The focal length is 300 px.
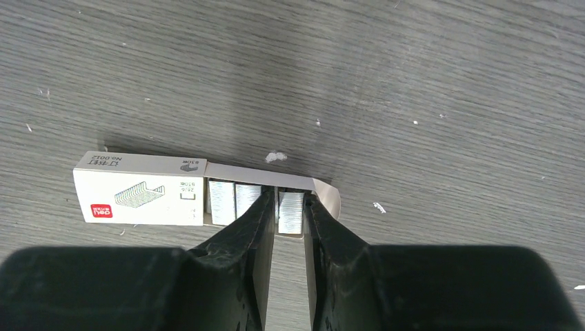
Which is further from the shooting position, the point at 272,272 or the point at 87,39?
the point at 272,272

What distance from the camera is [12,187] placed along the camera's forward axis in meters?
0.157

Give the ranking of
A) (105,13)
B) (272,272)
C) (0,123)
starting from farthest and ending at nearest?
(272,272) > (0,123) > (105,13)

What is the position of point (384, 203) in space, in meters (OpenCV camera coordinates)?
(0.049, 0.020, 0.162)

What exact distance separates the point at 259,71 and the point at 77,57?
7.6 centimetres

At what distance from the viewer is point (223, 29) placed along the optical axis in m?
0.118

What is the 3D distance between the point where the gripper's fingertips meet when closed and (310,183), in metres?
0.014

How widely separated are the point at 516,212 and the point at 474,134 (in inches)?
2.42

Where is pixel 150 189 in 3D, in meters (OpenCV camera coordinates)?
(-0.065, 0.010, 0.134)

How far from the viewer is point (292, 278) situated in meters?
0.195

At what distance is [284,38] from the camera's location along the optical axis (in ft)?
0.391

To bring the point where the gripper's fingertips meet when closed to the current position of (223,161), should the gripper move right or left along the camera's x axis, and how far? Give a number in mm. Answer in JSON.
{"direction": "left", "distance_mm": 32}

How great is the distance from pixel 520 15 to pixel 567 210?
117mm

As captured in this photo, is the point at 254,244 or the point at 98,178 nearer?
the point at 254,244

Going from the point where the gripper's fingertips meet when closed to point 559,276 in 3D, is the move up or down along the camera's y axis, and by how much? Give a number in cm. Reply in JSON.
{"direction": "down", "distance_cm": 5.5}

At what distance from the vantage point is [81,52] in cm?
12.2

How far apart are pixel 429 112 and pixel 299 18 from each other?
7.1 cm

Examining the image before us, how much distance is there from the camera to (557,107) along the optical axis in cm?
13.4

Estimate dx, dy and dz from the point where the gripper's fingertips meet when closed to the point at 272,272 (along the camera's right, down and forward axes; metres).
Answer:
(-0.011, 0.051, 0.042)

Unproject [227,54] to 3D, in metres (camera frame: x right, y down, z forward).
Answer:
(-0.027, -0.046, 0.123)

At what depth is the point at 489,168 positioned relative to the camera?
0.150 m

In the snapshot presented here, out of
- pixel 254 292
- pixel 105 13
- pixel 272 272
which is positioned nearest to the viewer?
pixel 254 292

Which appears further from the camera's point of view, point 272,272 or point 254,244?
point 272,272

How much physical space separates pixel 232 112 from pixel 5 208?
0.474ft

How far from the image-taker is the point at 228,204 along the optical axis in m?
0.149

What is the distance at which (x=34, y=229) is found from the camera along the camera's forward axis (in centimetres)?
17.3

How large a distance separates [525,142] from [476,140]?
2.4 cm
